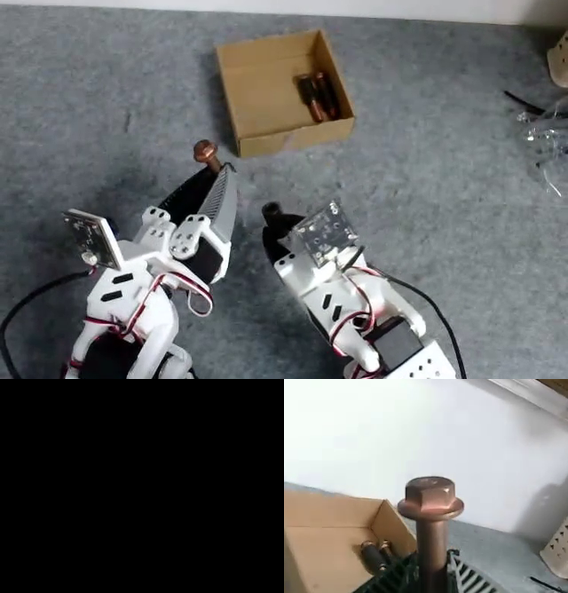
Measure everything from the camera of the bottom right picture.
* **point (400, 412) z distance from camera:** 0.49 m.
* **true distance the white wall near (314, 402) to the copper bolt near (432, 555):** 0.39 m.
* **line length point (502, 408) to point (400, 412):** 0.16 m.
* **depth offset point (393, 390) relative to the copper bolt near (432, 555):** 0.36 m.
* **estimated depth of the white wall near (314, 402):** 0.45 m.
